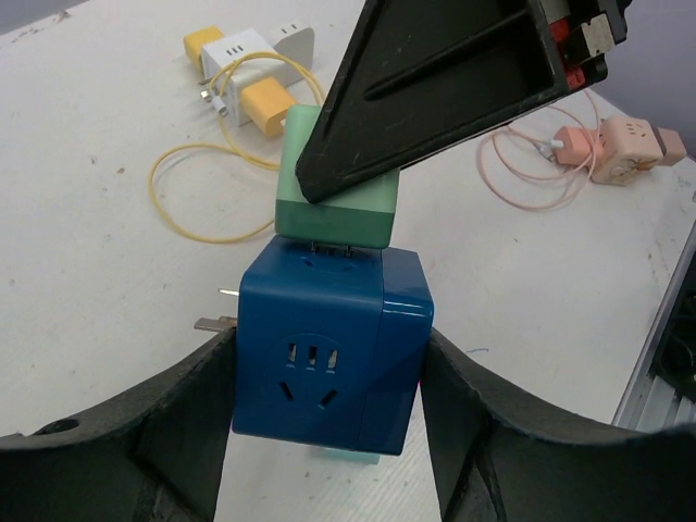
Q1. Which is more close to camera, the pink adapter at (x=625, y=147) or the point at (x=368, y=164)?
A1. the point at (x=368, y=164)

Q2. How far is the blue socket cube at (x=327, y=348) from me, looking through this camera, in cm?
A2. 12.7 centimetres

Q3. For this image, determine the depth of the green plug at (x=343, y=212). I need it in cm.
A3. 13.6 centimetres

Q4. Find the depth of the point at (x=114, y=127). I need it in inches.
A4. 16.1 inches

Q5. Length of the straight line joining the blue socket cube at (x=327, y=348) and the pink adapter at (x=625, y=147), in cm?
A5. 48.3 centimetres

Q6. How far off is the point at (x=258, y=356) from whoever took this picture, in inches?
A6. 5.1 inches

